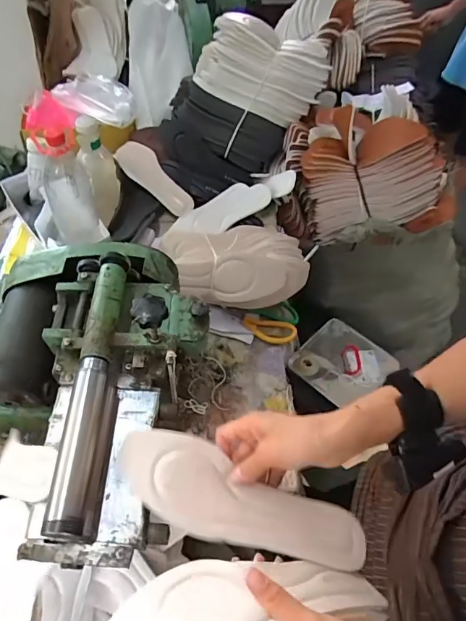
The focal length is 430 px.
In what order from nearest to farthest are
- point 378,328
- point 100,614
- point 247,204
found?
point 100,614
point 247,204
point 378,328

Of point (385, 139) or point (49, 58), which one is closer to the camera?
point (385, 139)

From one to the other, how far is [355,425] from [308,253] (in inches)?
30.28

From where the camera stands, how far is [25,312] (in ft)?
1.801

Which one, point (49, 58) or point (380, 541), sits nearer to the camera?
point (380, 541)

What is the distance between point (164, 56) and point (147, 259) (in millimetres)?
754

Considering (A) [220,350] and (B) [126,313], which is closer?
(B) [126,313]

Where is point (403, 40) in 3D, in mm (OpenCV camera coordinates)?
(400, -640, 1099)

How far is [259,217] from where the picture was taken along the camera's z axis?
3.234 ft

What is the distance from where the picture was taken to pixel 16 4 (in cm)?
107.7

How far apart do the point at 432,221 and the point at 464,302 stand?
1.099m

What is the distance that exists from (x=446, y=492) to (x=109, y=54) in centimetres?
117.7

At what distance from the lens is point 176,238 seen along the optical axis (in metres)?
0.856

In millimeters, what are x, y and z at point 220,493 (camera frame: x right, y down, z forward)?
(-13, 175, 396)

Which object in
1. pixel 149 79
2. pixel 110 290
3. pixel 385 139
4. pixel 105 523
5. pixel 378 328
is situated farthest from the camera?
pixel 378 328

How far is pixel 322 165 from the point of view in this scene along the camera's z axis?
0.922 metres

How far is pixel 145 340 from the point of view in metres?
0.474

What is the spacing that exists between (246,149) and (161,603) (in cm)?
89.1

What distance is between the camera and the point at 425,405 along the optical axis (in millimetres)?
387

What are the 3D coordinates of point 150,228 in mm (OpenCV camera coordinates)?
(-181, -174, 919)

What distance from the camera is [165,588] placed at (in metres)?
0.320

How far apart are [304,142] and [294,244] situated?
0.249m

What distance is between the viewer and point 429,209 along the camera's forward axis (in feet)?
3.113
